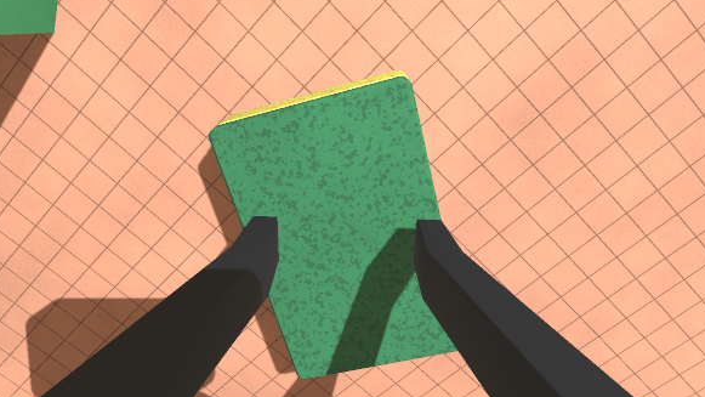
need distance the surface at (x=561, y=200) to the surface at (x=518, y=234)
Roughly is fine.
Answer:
Straight line: 2 cm.
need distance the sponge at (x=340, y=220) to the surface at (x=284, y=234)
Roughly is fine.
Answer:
Straight line: 2 cm.
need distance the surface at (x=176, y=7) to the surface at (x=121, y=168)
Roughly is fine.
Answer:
Straight line: 6 cm.
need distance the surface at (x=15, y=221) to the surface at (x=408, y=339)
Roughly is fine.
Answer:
Straight line: 16 cm.
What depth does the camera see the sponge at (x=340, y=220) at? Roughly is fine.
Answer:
Somewhere near 15 cm.
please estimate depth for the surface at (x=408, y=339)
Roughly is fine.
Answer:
The depth is 17 cm.
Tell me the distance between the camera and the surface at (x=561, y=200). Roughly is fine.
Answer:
It's 17 cm away.
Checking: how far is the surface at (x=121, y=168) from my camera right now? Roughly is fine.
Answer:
Approximately 17 cm.
